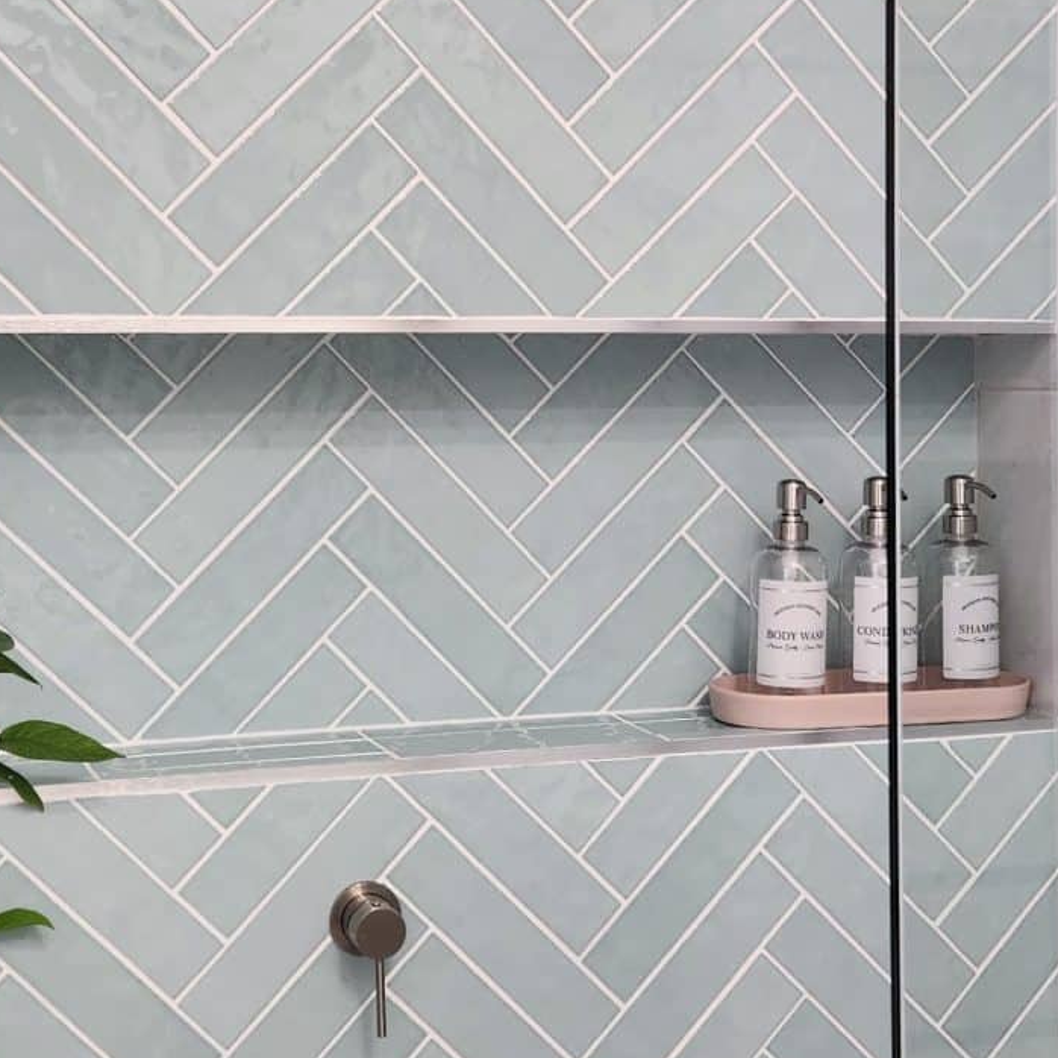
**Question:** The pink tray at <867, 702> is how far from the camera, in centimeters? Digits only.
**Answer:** 219.5

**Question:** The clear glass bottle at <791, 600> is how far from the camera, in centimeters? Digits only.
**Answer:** 224.4

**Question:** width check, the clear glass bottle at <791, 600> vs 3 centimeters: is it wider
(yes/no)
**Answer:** yes

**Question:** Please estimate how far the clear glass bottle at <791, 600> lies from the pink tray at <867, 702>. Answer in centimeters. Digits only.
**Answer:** 11.1

